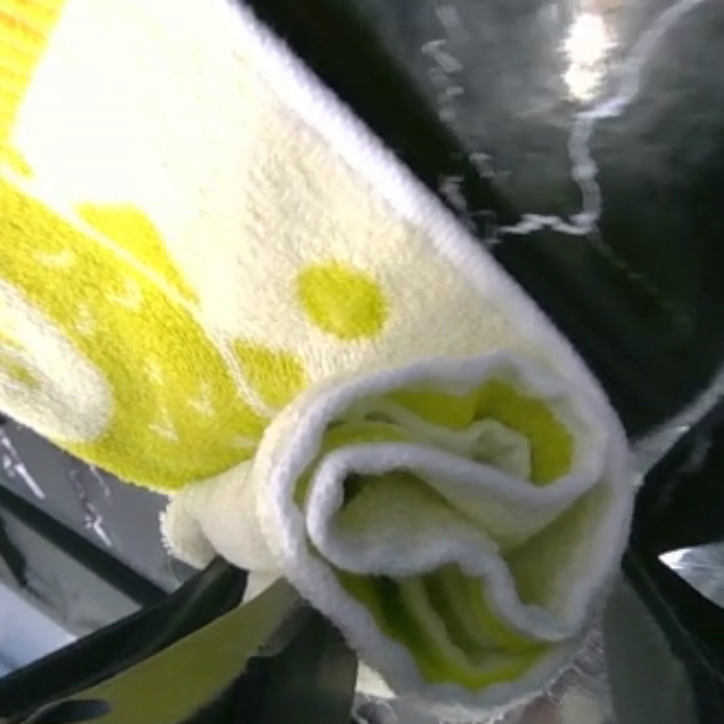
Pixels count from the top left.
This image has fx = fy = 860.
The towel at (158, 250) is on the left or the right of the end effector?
Left.
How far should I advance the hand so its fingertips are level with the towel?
31 mm.
